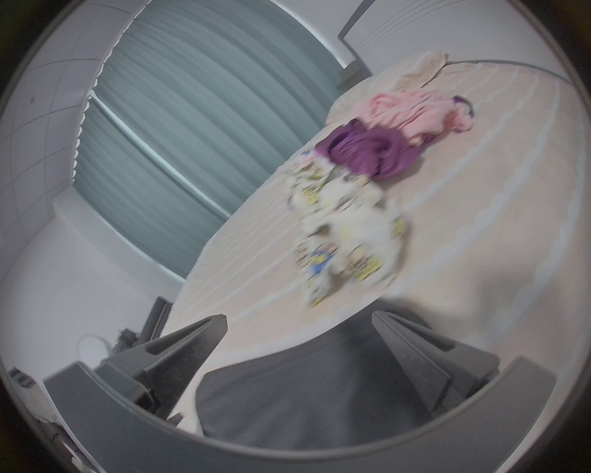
Given 53 cm, is the spot at pixel <203, 130> nearer the camera than that? Return a boolean.
Answer: False
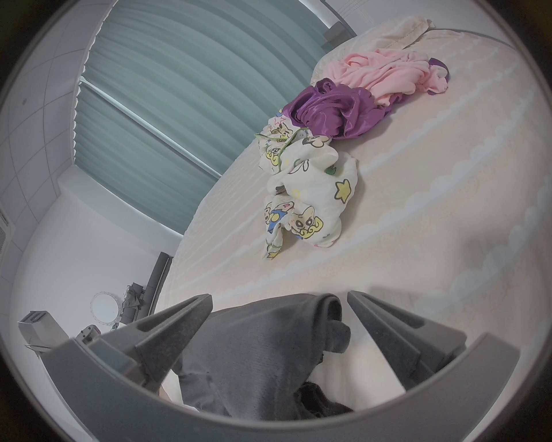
Given 20 cm, is the spot at pixel <203, 276> nearer the camera than that? Return a boolean.
Answer: False
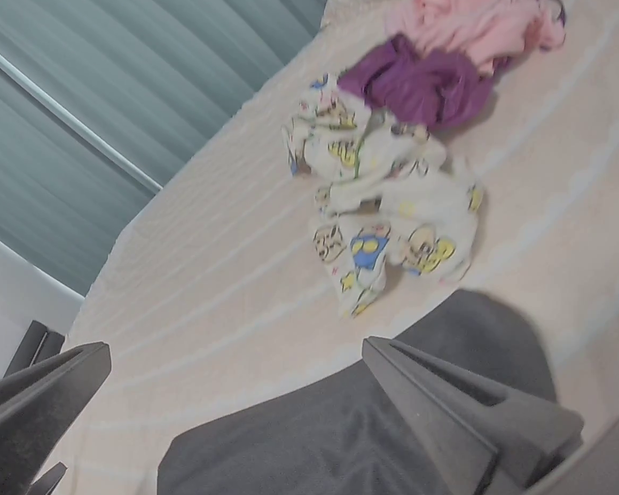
Given 70 cm, is the spot at pixel <182, 257> nearer the camera than that? Return a boolean.
Answer: True
